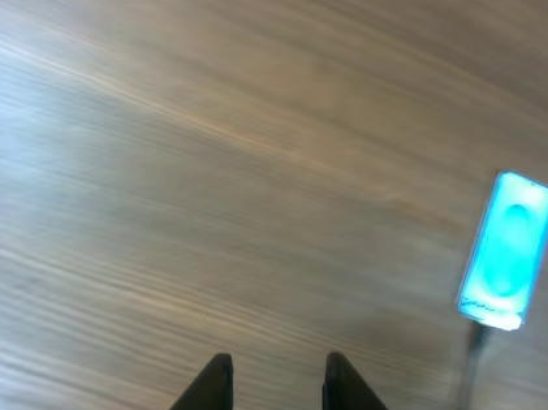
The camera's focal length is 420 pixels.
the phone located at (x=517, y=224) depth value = 412 mm
